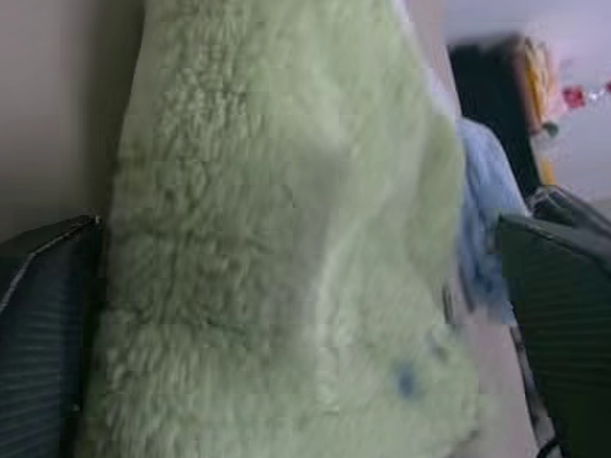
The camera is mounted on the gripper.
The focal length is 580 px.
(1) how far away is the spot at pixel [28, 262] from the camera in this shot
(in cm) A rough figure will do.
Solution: 7 centimetres.
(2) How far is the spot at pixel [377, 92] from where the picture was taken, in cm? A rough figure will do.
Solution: 13 centimetres.
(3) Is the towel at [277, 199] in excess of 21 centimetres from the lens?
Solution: No.
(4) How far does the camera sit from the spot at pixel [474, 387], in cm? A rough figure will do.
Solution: 19 centimetres.
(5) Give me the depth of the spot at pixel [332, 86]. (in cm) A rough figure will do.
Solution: 11 centimetres.
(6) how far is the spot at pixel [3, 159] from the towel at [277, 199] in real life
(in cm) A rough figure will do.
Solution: 4 centimetres.
